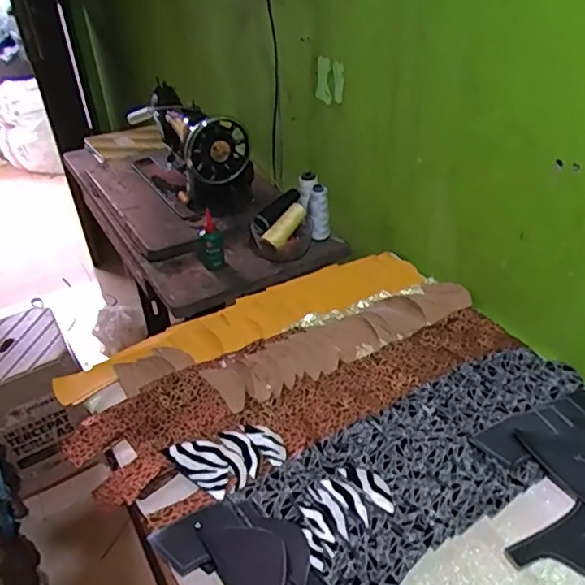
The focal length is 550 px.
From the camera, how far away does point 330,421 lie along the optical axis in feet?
2.493

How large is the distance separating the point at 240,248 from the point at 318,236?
0.543 feet

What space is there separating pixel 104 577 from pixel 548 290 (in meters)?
1.241

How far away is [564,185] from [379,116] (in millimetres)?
421

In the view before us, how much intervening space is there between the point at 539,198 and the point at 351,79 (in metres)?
0.476

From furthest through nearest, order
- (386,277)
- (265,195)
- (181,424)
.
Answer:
(265,195) → (386,277) → (181,424)

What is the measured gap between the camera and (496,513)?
2.097ft

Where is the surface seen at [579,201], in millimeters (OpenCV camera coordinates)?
(372, -117, 718)

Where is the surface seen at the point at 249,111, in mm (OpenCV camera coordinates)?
(-113, -479, 1470)

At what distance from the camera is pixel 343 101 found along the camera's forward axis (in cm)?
110.4

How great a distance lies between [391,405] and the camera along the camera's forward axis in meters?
0.773

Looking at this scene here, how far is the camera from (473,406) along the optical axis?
2.470ft

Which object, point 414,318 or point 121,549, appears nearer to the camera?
point 414,318

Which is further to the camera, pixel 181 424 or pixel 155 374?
pixel 155 374

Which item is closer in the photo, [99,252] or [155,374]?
[155,374]

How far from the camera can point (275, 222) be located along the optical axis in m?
1.123

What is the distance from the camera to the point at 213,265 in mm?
1096

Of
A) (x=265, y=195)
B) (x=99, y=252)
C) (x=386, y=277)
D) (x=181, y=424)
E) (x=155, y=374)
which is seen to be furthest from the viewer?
(x=99, y=252)

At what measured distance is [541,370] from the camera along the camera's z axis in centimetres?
81.3

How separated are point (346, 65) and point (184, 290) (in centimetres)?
53.4

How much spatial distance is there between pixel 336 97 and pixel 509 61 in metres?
0.442

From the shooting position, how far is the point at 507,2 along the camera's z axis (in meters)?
0.712

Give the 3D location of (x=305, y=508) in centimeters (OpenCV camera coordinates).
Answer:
(1.5, 25.2, 64.7)
